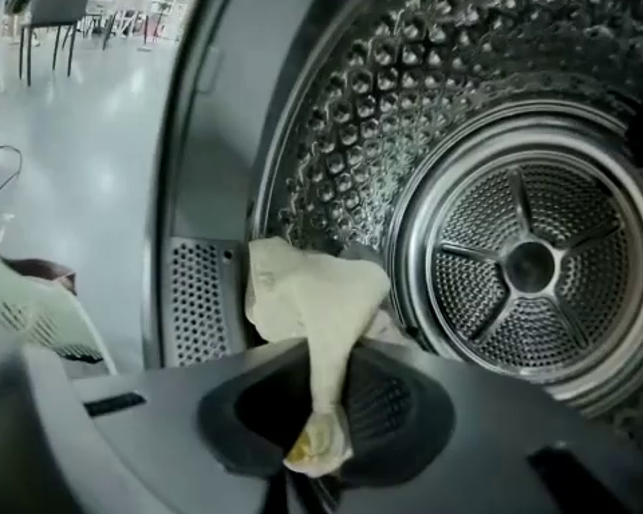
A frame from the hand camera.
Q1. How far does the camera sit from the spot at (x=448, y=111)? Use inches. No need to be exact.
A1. Approximately 10 in.

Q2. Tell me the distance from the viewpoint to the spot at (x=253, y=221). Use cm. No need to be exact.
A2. Roughly 19 cm from the viewpoint.

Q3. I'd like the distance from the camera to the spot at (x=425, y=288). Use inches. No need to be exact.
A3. 17 in, roughly.

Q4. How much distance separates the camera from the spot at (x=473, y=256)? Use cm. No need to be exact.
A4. It's 35 cm away.

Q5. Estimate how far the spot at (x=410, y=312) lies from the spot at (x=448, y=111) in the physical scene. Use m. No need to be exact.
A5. Just about 0.42 m.

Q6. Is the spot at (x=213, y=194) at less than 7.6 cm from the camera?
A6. no

